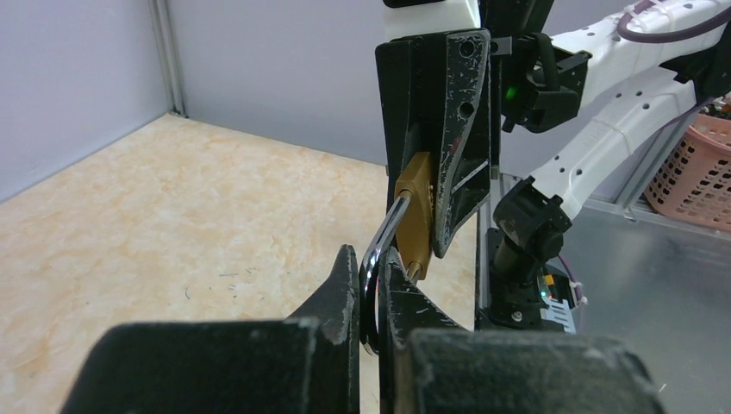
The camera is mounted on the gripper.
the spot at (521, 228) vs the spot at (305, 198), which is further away the spot at (305, 198)
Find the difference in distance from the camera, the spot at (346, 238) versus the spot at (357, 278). about 47.7 cm
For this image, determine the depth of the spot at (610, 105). about 44.2 cm
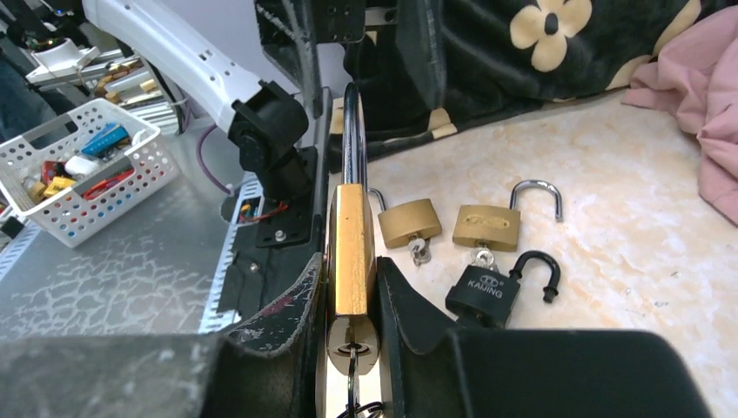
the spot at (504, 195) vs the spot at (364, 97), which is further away the spot at (364, 97)
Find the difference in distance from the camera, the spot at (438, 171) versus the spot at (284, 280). about 7.9 cm
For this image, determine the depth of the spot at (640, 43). about 49.2 cm
